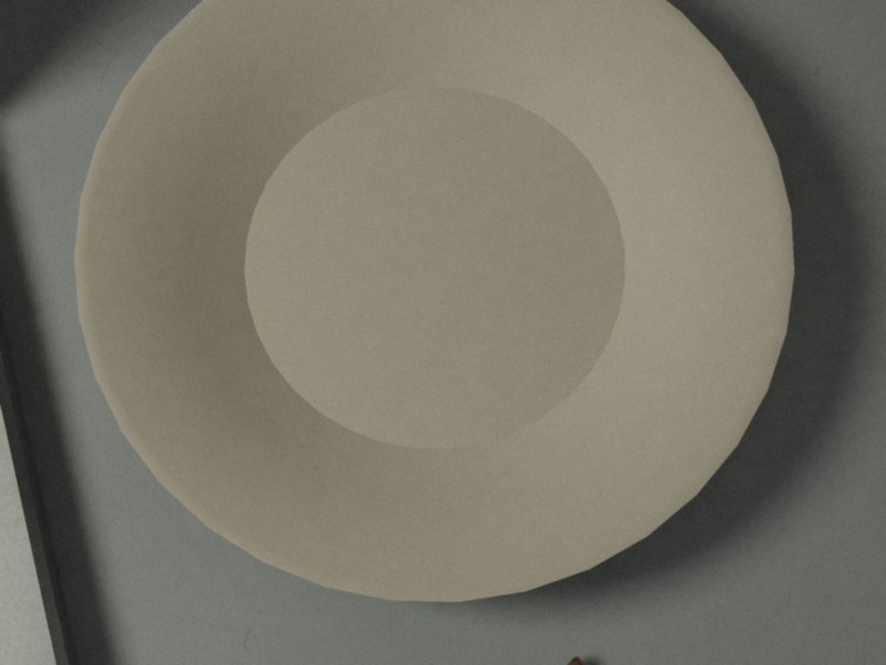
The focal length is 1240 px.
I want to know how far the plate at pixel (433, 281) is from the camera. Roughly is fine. around 12 inches
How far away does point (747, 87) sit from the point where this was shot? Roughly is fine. around 12 inches
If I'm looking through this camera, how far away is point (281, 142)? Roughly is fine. around 12 inches
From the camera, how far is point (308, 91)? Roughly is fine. around 12 inches
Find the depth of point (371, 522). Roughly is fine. around 11 inches
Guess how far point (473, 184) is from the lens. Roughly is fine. around 12 inches
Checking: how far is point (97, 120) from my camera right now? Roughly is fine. around 12 inches
